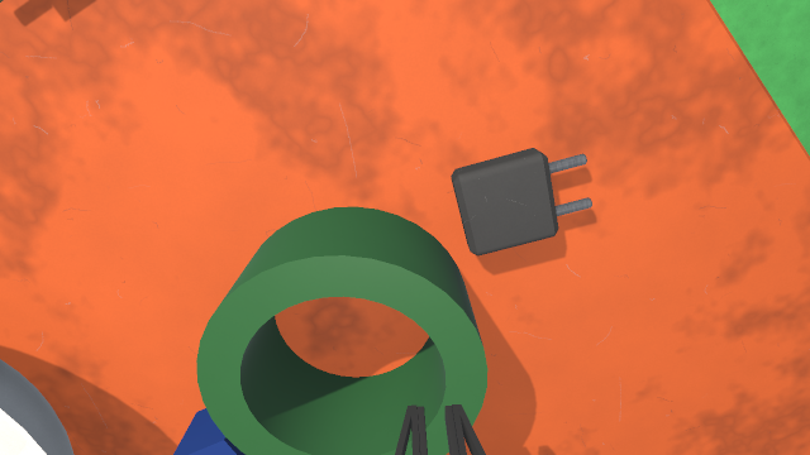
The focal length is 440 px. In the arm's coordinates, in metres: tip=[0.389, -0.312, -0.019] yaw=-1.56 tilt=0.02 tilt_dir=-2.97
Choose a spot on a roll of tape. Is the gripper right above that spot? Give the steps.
Roll of tape: pixel (314, 400)
Going straight down, the gripper lands at: (420, 286)
Offset right in the picture: about -0.050 m
Offset up in the picture: about -0.047 m
Picture right, in the arm's axes = (cos(yaw), sin(yaw)) = (cos(-1.56), sin(-1.56)) = (0.011, -1.000)
Picture up, in the arm's axes = (-sin(yaw), cos(yaw)) = (1.000, 0.011)
Move = offset right * picture right + offset up * picture up = -0.050 * (0.011, -1.000) + (-0.047) * (1.000, 0.011) = (-0.048, 0.049) m
Target = tip + move = (0.389, -0.312) + (-0.048, 0.049) = (0.341, -0.263) m
Length of the move = sqrt((-0.048)^2 + 0.049^2) = 0.069 m
Lined up (within 0.02 m)? 0.069 >= 0.02, so no
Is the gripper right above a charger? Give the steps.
Charger: pixel (511, 200)
Going straight down, the gripper lands at: (420, 286)
Offset right in the picture: about 0.034 m
Offset up in the picture: about 0.046 m
Picture right, in the arm's axes = (cos(yaw), sin(yaw)) = (cos(-1.56), sin(-1.56)) = (0.011, -1.000)
Picture up, in the arm's axes = (-sin(yaw), cos(yaw)) = (1.000, 0.011)
Move = offset right * picture right + offset up * picture up = 0.034 * (0.011, -1.000) + 0.046 * (1.000, 0.011) = (0.046, -0.033) m
Target = tip + move = (0.389, -0.312) + (0.046, -0.033) = (0.435, -0.345) m
Length of the move = sqrt(0.046^2 + (-0.033)^2) = 0.057 m
Lined up (within 0.02 m)? 0.057 >= 0.02, so no
